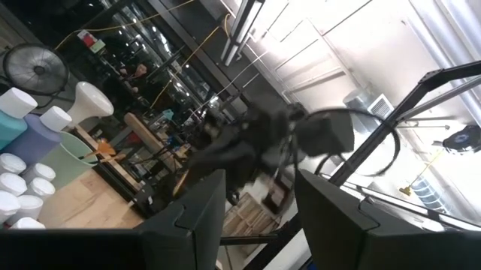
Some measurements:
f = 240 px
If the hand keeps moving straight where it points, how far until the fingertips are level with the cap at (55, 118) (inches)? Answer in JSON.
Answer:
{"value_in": 7.8}
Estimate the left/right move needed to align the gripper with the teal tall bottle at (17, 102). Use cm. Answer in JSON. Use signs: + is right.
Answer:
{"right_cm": -25.2}
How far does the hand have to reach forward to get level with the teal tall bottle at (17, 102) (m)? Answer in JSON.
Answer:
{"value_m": 0.159}
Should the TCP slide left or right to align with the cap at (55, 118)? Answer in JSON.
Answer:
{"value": "left"}
